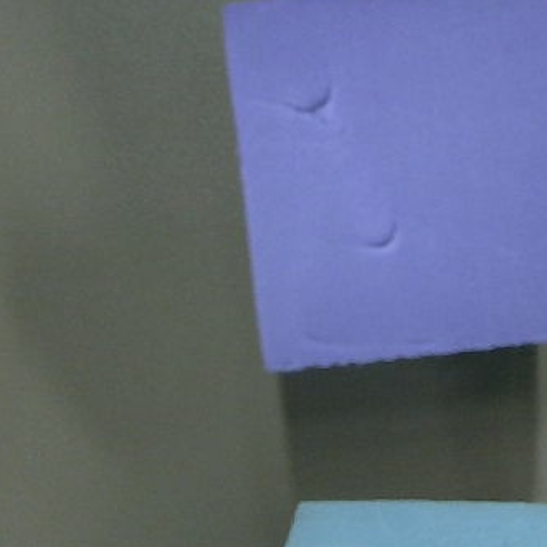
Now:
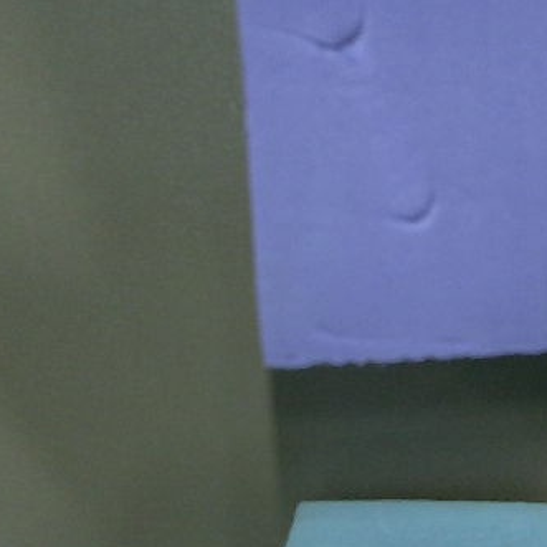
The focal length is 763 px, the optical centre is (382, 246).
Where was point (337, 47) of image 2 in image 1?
[311, 110]
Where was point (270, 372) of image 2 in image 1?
[278, 376]
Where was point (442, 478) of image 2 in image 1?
[437, 469]
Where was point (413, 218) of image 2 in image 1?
[381, 244]
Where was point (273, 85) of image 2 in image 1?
[261, 143]
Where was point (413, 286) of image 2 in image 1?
[384, 299]
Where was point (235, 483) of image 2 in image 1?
[255, 481]
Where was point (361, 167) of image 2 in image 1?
[335, 205]
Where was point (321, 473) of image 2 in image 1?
[330, 469]
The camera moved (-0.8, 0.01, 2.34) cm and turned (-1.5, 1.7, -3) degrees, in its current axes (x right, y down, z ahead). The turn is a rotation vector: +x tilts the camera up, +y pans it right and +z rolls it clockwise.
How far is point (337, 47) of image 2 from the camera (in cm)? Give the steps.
In image 1: (311, 110)
Lens distortion: small
Without the rotation = (311, 110) rotated by (1.5, -1.7, 3) degrees = (295, 85)
Parallax in x = 295 - 337 = -42 px
Pixels from centre = 295 - 382 = -87 px
Depth = (focal length · move right - pixels from centre · move ahead) / parallax = (763 · (-0.8) - (-87) · 2.34) / (-42) = (-610.4 - (-203.58)) / (-42) = -406.82 / (-42) = 9.7 cm
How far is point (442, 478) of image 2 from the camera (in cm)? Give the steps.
In image 1: (437, 469)
Lens distortion: small
Without the rotation = (437, 469) rotated by (1.5, -1.7, 3) degrees = (403, 449)
Parallax in x = 403 - 442 = -39 px
Pixels from centre = 403 - 382 = 21 px
Depth = (focal length · move right - pixels from centre · move ahead) / parallax = (763 · (-0.8) - 21 · 2.34) / (-39) = (-610.4 - 49.14) / (-39) = -659.54 / (-39) = 16.9 cm
